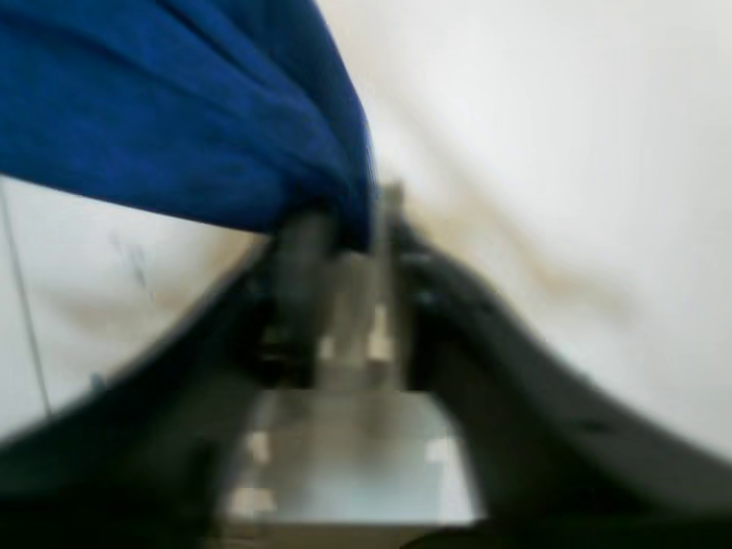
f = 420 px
Tell me the distance between the spot at pixel column 340, row 502 and the spot at pixel column 374, row 33. Give it in millimeters. No need to be exact. Spell it out.
one hundred sixty-seven millimetres

does the spot at pixel column 631, row 238 exceed 200 millimetres in distance from the camera
nope

Distance, the spot at pixel column 721, row 45 to the spot at pixel column 705, row 281? Give it in millimeters. No need to be exact. Spell it out.
seventy-four millimetres

Can you estimate how far the spot at pixel column 84, row 152 is from the spot at pixel column 631, row 238? Give it in millimeters. No need to be exact. Spell it out.
one hundred sixty-five millimetres

Tell me which of the spot at pixel column 721, row 45 and the spot at pixel column 340, row 502 sits nearer to the lens.
the spot at pixel column 721, row 45

The spot at pixel column 605, row 271 and the spot at pixel column 84, row 152: which one is nearer to the camera?
the spot at pixel column 84, row 152

Out of the spot at pixel column 705, row 281 and the spot at pixel column 374, row 33, which is closer in?
the spot at pixel column 374, row 33

